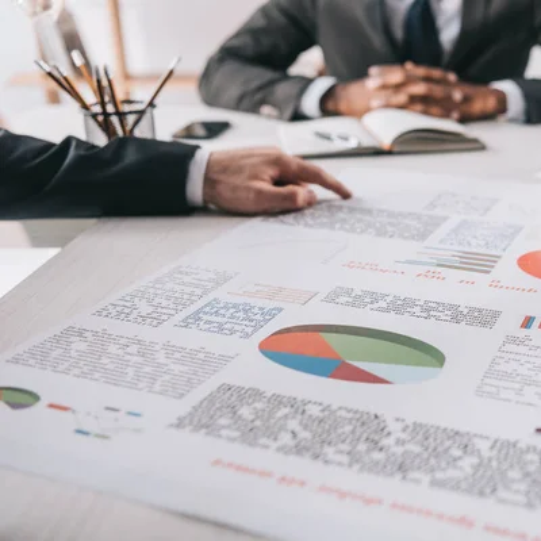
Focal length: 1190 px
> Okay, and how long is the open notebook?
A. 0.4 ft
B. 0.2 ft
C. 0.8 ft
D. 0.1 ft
C. 0.8 ft
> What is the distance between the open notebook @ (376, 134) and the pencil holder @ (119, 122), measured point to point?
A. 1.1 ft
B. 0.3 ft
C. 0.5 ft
A. 1.1 ft
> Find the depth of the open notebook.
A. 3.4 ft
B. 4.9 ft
B. 4.9 ft
